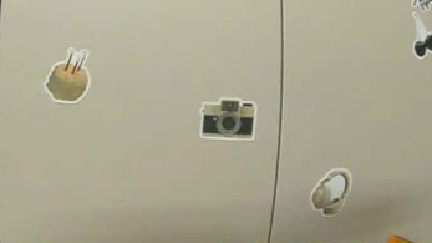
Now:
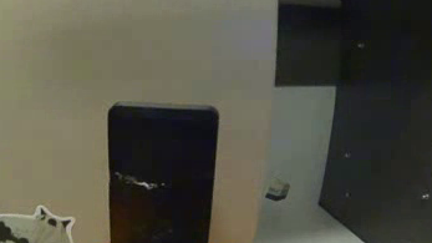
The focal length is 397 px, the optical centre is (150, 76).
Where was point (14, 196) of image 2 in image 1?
out of view
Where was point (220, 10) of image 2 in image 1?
[249, 215]
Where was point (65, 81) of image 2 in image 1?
out of view
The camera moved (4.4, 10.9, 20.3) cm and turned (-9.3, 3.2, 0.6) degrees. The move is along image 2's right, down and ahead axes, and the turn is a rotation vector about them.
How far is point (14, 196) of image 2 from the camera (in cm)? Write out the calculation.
Match in image 1: out of view, so can't triangulate
Depth ~ 14.4 cm
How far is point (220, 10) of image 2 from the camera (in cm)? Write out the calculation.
Match in image 1: (249, 215)
Lens distortion: too large to triangulate
Depth ~ 13.7 cm
